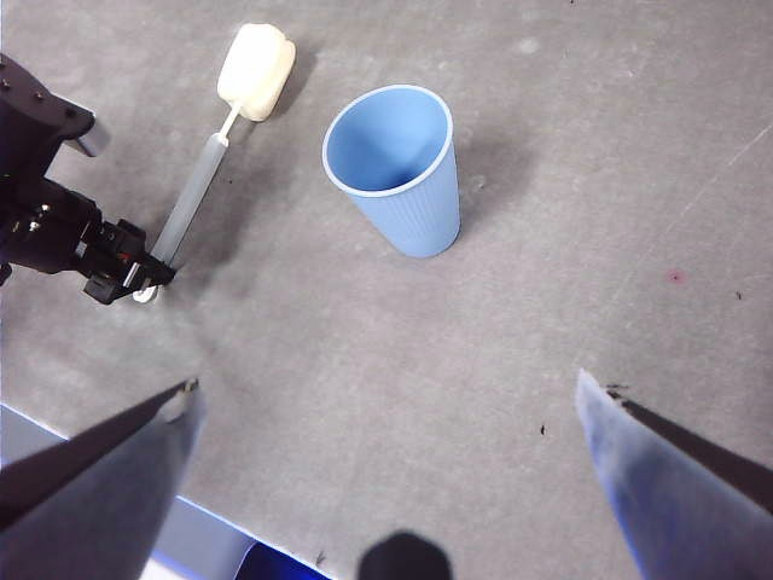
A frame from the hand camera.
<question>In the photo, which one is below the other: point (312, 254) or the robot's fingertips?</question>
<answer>the robot's fingertips</answer>
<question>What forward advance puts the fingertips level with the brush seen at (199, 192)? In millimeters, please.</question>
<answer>about 353 mm</answer>
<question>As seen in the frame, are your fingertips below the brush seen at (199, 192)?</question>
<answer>yes</answer>
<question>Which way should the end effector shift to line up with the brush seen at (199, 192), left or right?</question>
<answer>left</answer>
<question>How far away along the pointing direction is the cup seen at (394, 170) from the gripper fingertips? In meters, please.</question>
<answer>about 0.277 m</answer>
